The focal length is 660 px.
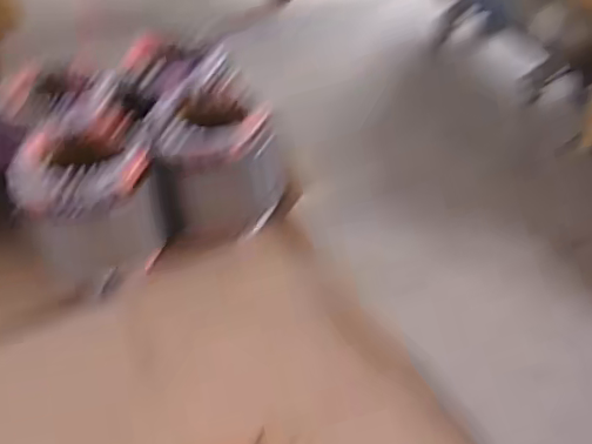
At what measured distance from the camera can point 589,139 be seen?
264.2 centimetres

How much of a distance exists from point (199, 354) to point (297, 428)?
0.467 feet

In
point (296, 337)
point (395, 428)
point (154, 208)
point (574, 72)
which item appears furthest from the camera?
point (574, 72)

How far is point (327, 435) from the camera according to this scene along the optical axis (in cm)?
63.9

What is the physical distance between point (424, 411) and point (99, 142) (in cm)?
46.9

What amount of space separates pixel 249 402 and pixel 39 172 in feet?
1.147

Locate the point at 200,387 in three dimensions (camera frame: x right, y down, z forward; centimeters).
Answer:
(-10.0, 17.3, 68.8)

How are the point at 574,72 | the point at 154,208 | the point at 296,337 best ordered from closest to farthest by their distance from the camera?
the point at 296,337 → the point at 154,208 → the point at 574,72

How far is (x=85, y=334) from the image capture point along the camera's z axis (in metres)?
0.833

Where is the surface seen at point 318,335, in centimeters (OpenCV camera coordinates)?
(2.6, 12.7, 73.6)

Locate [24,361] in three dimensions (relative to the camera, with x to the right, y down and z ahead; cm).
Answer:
(-33.4, 17.1, 80.9)

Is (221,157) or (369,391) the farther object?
(221,157)

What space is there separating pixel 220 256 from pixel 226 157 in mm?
137

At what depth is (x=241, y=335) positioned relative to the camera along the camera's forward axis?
733mm

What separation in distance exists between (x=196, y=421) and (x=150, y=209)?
0.276 metres

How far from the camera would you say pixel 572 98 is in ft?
8.527

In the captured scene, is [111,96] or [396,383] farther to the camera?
[111,96]

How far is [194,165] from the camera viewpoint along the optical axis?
0.768m

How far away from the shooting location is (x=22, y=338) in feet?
2.707

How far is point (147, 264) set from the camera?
33.45 inches

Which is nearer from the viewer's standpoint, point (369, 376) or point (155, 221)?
point (369, 376)

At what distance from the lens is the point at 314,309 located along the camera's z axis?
0.769 metres

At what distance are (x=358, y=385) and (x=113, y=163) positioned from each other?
36.7 cm
